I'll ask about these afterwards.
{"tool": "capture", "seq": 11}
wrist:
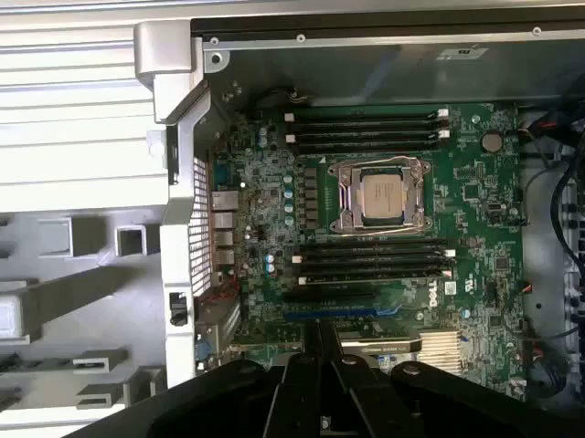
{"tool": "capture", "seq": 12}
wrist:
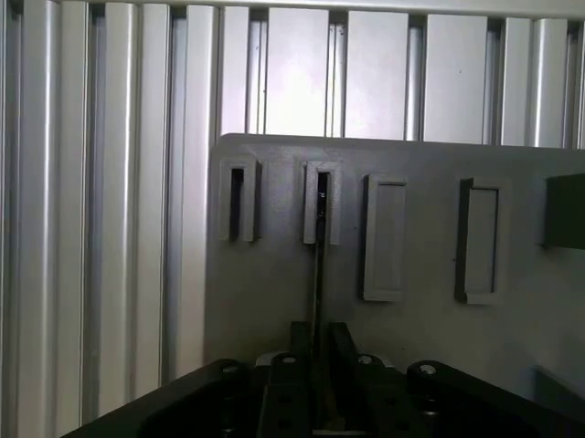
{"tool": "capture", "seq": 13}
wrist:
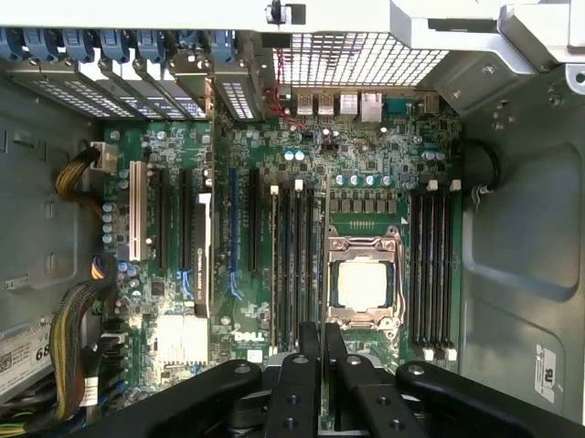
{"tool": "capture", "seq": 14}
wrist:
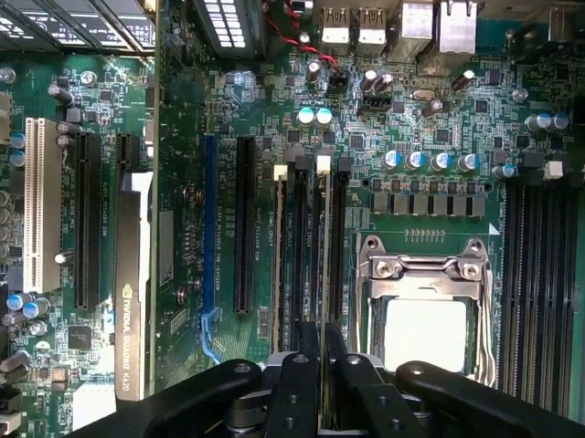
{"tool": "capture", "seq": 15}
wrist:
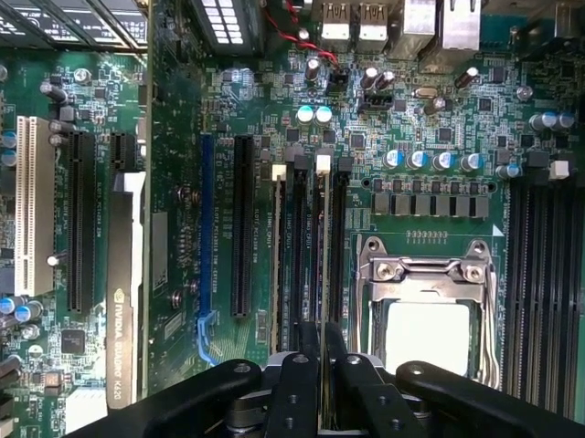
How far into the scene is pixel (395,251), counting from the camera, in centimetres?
18.7
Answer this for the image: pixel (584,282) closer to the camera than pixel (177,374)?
no
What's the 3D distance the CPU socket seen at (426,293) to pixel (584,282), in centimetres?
8.7
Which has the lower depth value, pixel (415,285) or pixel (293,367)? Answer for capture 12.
pixel (293,367)
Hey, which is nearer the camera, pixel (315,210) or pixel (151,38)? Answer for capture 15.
pixel (151,38)
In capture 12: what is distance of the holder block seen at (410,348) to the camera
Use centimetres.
17.3
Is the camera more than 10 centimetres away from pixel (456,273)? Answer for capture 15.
yes
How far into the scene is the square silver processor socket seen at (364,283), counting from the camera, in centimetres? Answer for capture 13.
31.8
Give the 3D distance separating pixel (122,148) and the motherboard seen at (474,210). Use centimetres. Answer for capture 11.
36.9
